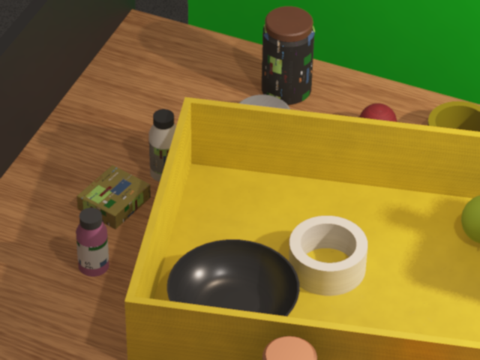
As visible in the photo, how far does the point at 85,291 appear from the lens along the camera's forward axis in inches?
92.98

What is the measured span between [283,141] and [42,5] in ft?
1.291

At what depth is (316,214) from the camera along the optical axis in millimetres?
2471

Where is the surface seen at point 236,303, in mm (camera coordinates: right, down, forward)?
(-5, 165, 2339)

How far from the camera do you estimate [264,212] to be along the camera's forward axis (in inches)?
97.36

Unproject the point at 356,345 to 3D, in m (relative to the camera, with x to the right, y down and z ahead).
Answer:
(0.144, 0.205, 2.169)

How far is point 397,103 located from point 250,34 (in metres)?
0.522

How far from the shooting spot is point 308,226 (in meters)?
2.386

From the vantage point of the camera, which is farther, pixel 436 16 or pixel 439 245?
pixel 436 16

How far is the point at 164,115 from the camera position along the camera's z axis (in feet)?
8.079

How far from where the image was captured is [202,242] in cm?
242.8

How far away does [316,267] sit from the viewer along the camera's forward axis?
232.9 centimetres

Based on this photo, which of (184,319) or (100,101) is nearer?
(184,319)

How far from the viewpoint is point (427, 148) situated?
2451 mm

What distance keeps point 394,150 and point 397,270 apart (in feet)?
0.588

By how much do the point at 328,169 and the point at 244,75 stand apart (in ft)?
0.881

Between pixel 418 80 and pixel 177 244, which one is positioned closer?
pixel 177 244

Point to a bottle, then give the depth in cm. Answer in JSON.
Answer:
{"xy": [160, 141], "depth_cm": 246.9}
